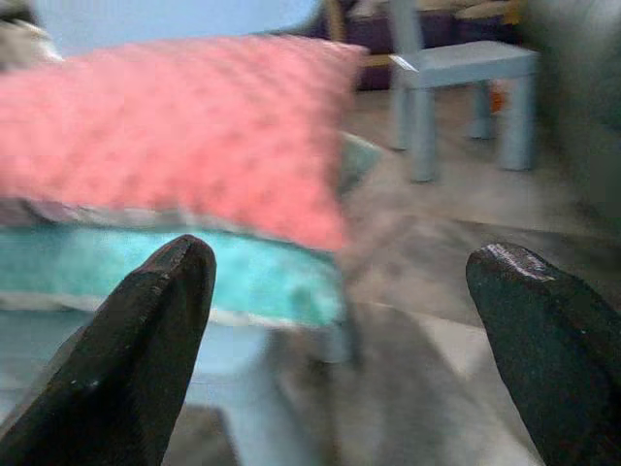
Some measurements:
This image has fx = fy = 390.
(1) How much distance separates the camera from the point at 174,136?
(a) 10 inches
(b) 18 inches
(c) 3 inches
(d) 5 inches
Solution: (a)
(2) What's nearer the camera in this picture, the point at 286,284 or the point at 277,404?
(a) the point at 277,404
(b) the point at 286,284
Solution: (b)
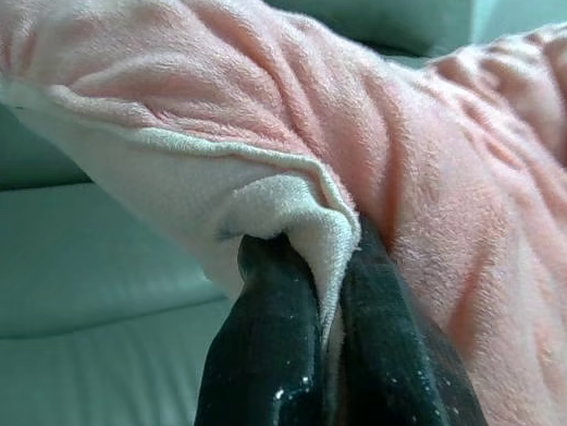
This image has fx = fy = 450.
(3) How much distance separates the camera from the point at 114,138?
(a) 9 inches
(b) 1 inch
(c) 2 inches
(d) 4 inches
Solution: (d)
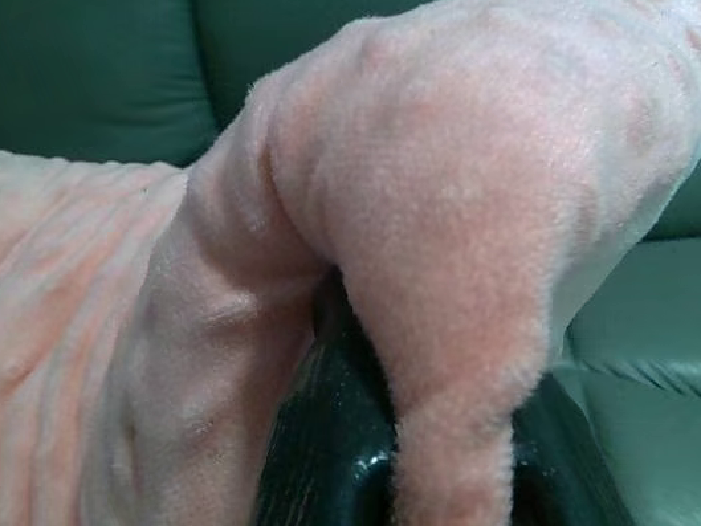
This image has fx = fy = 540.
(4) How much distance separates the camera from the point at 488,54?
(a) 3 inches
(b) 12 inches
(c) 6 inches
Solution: (a)
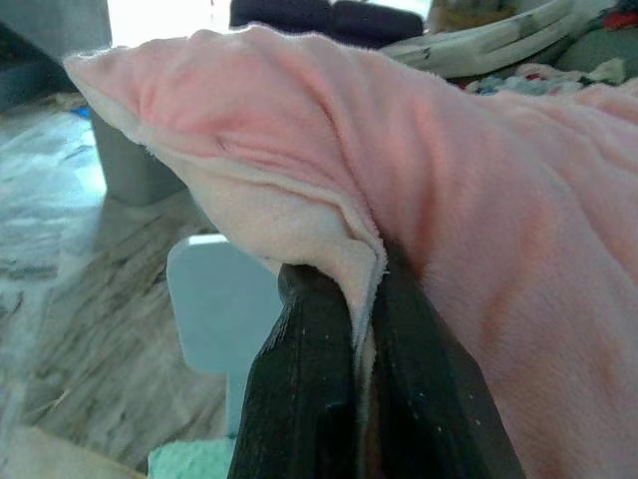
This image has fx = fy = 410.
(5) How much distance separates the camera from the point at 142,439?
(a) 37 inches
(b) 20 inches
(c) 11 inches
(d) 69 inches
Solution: (a)
